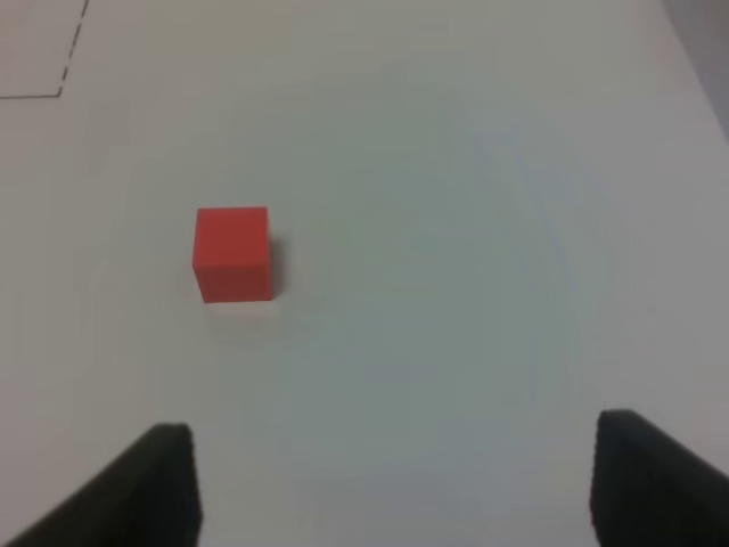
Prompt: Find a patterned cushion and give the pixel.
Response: The camera can't see the patterned cushion from here.

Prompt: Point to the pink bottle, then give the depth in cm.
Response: I don't see any pink bottle in this image.

